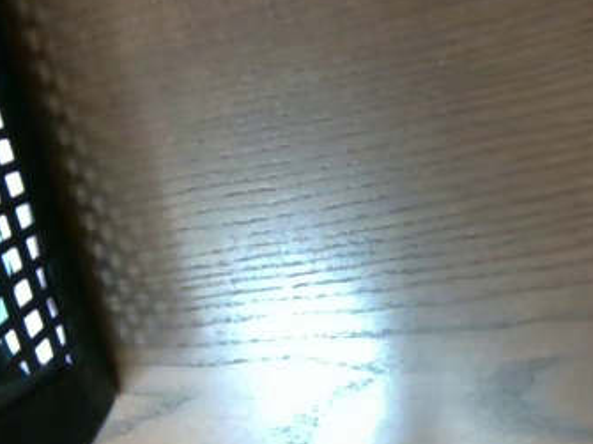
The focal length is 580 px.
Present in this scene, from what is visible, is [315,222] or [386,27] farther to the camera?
[315,222]

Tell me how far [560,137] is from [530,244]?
4.3cm

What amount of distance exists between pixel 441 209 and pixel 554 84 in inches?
2.42

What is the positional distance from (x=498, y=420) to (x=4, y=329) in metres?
0.195

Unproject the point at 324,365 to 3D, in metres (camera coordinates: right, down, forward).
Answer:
(0.013, 0.062, 0.250)

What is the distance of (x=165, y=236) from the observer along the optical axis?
244 mm

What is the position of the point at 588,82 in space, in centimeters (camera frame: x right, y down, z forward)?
(10.3, -5.0, 19.2)

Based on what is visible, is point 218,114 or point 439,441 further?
point 439,441

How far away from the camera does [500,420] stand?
0.243 metres

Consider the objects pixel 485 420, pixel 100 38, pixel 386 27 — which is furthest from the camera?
pixel 485 420

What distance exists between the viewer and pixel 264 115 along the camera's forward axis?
0.219 metres

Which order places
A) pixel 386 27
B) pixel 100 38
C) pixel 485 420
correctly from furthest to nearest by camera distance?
pixel 485 420, pixel 100 38, pixel 386 27

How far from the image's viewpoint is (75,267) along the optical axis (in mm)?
253

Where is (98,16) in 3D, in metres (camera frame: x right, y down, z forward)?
(-0.073, -0.077, 0.220)

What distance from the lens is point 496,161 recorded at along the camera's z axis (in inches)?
8.18

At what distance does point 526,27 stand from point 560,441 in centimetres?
17.4

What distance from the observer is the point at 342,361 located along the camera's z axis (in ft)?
0.813

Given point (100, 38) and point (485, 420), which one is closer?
point (100, 38)

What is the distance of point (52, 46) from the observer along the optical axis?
0.744 ft

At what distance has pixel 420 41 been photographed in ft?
0.654

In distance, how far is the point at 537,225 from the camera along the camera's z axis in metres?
0.212

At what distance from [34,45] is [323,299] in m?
0.150

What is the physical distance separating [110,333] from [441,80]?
0.179 metres
